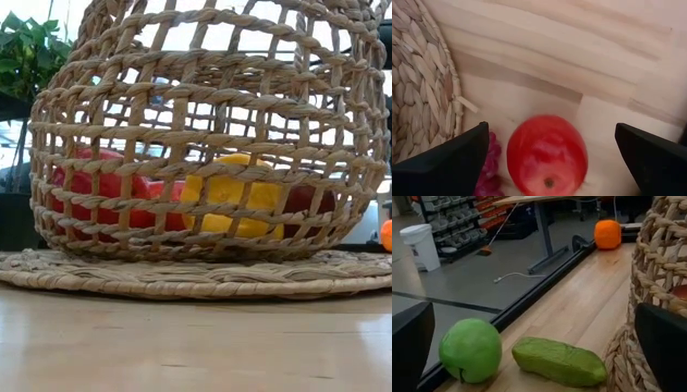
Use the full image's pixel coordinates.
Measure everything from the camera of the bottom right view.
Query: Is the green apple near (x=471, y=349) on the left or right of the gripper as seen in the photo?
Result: Left
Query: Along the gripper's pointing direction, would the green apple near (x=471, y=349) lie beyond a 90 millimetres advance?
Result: Yes
